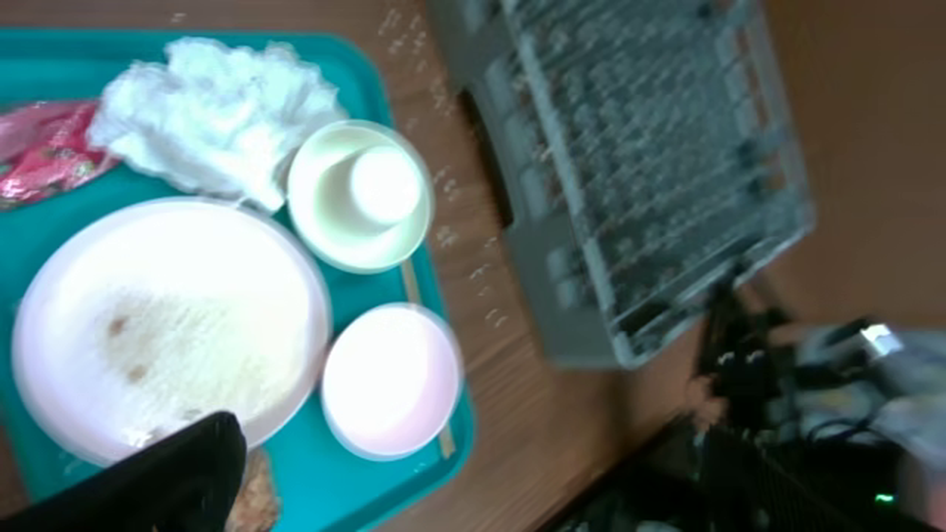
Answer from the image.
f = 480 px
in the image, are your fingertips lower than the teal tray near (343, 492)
No

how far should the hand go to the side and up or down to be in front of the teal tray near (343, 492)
Left by 10.9 centimetres / down by 27.2 centimetres

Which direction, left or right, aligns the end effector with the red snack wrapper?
Left

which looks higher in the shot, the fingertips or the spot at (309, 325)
The spot at (309, 325)

